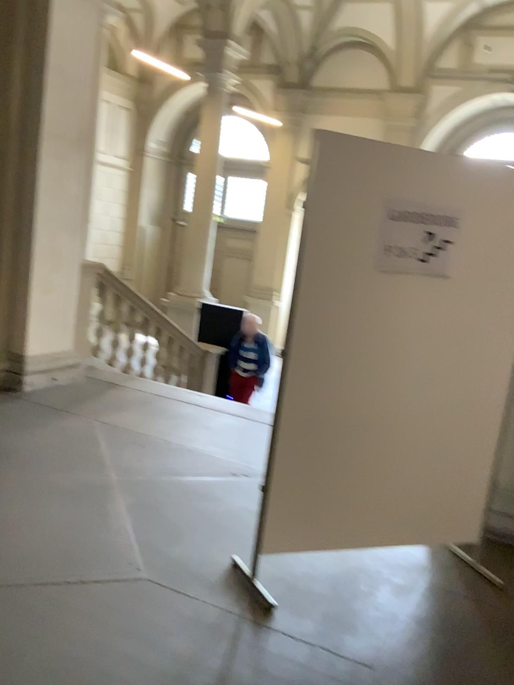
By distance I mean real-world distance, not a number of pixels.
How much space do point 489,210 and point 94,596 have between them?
2.34 m

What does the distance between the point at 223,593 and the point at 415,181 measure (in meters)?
1.91

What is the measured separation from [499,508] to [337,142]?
2318mm

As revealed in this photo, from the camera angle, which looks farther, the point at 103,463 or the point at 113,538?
the point at 103,463

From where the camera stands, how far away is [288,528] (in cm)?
303

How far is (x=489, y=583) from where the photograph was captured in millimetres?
3320

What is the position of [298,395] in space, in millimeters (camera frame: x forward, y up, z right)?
(2904, -223, 175)

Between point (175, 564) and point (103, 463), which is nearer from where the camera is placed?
point (175, 564)

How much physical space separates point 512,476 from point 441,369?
1149 millimetres

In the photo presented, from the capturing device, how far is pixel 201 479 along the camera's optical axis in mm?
4231

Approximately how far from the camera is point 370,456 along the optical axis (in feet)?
10.2

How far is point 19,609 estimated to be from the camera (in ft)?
8.51

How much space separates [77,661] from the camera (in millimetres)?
2334

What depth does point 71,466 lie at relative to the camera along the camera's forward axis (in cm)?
414

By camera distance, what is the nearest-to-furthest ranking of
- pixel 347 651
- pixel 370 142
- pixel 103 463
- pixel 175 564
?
pixel 347 651 < pixel 370 142 < pixel 175 564 < pixel 103 463

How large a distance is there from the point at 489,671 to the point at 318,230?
6.03ft

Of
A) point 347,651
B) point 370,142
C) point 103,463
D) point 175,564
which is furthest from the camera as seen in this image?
point 103,463

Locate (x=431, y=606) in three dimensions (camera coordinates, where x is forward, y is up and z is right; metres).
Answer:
(3.02, -1.17, 0.77)

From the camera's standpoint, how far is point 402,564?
3.38 metres

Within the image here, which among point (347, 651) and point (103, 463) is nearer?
point (347, 651)

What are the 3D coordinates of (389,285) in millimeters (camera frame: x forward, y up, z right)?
(2968, 245, 566)

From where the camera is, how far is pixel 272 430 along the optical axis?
2.90 metres

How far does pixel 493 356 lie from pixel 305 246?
1.09m
